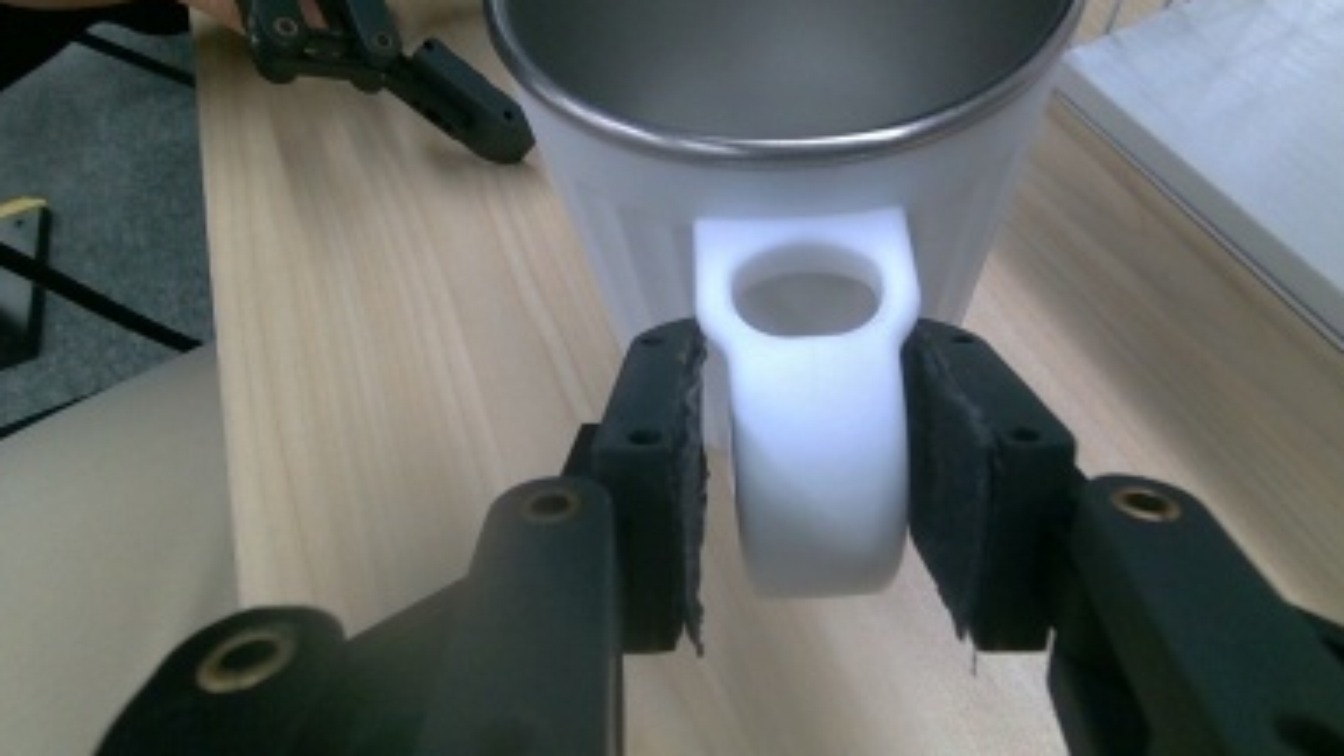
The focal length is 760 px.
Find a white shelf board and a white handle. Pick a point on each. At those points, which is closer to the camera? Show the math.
White shelf board: at (1282, 96), depth ≈ 20.5 cm
White handle: at (813, 362), depth ≈ 8.1 cm
Depths: 8.1 < 20.5
Closer: white handle
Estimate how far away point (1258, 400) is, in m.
0.175
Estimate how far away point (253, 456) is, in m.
0.189
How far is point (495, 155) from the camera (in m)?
0.232
